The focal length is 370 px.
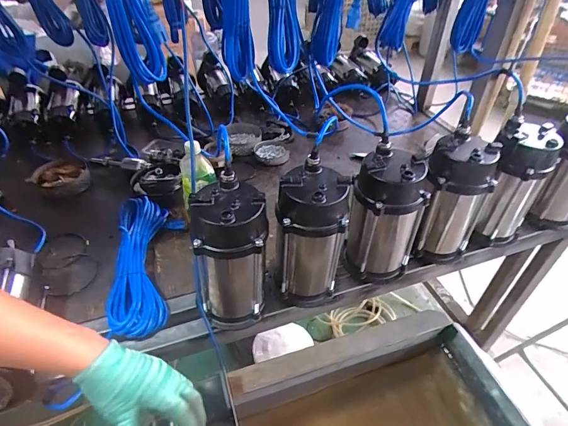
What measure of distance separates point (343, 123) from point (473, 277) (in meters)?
0.89

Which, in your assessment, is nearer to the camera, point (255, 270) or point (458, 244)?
point (255, 270)

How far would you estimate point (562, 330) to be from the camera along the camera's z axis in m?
1.52

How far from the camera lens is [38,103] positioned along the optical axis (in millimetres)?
1146

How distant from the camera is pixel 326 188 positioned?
0.59m

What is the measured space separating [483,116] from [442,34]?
286mm

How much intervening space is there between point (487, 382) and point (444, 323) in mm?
114

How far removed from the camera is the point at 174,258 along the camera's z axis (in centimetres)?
82.2

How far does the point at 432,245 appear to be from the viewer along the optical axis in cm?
77.2

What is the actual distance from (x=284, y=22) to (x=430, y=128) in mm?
642

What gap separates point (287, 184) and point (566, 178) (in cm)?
63.8

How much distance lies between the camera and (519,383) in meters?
1.45

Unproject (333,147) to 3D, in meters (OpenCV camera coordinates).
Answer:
(0.158, -0.208, 1.177)

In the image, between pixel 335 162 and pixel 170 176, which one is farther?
pixel 335 162

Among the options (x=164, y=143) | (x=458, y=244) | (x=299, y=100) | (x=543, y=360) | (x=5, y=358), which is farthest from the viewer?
(x=543, y=360)

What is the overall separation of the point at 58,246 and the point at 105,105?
0.45 metres

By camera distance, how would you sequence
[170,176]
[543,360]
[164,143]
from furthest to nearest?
1. [543,360]
2. [164,143]
3. [170,176]

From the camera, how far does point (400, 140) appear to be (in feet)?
3.84

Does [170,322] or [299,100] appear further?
[299,100]

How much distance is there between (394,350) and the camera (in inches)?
26.31

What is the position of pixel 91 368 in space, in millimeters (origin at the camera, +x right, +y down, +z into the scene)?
(-223, 180, 427)

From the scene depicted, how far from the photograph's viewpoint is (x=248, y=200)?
0.56m

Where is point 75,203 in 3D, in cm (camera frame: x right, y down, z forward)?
(-53.0, -2.3, 93.9)
